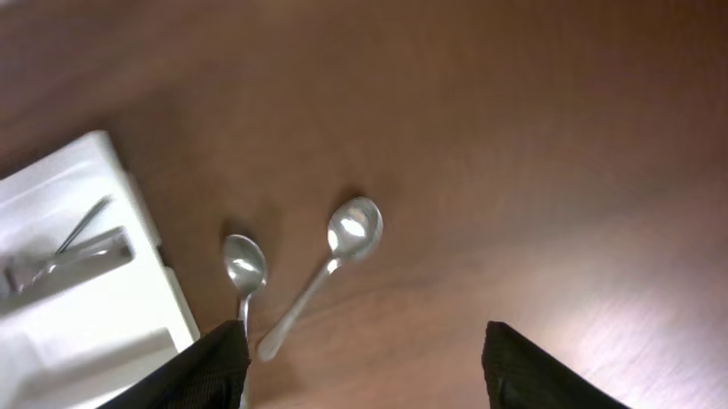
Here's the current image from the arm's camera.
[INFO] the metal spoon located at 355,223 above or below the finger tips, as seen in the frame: above
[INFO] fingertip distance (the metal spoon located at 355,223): 23.8 cm
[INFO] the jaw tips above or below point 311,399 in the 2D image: above
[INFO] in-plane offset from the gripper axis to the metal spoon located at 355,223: left by 0.6 cm; down by 8.3 cm
